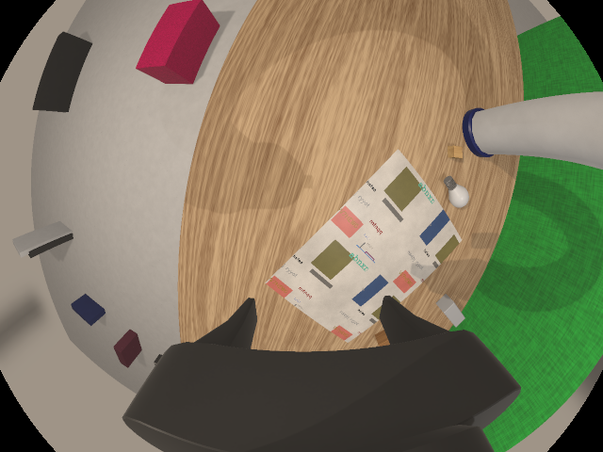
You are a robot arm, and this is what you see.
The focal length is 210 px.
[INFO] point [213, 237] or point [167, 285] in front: Point [213, 237].
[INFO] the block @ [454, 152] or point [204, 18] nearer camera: The block @ [454, 152].
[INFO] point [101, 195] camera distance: 46.9 inches.
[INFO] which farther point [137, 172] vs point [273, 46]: Point [137, 172].
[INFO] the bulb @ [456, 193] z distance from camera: 10.0 inches.
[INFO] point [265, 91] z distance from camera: 10.0 inches.
